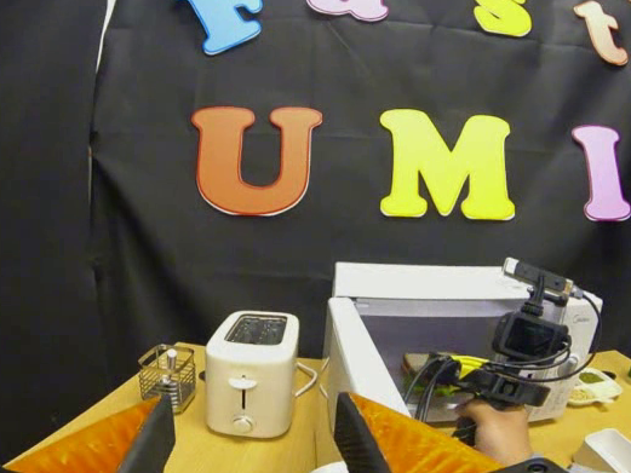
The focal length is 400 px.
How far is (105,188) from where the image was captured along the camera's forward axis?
90.3 centimetres

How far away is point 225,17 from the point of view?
860mm

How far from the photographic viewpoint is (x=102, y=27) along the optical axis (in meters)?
0.82

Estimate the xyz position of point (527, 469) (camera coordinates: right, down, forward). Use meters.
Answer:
(0.060, 0.070, 0.074)

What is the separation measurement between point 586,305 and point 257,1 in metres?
1.06

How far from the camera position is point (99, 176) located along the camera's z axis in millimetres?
896

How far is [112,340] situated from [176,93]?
78.8 centimetres

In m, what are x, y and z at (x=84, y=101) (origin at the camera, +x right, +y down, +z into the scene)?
(-0.591, -0.406, 0.820)

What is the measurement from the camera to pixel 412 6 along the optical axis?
0.85 m

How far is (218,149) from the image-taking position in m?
0.89

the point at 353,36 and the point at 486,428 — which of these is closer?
the point at 486,428

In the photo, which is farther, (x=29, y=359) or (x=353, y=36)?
(x=353, y=36)

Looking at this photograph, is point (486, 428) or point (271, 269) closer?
point (486, 428)

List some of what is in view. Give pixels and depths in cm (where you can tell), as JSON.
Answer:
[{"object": "wire basket", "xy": [166, 371]}, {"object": "small white dish", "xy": [614, 453]}, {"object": "door", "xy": [345, 375]}, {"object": "toaster", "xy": [250, 371], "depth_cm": 47.4}]

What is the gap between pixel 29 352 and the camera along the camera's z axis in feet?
2.31

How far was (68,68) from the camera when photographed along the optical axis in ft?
2.46

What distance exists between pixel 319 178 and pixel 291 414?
59.3cm

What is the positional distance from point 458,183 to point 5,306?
1.11 meters
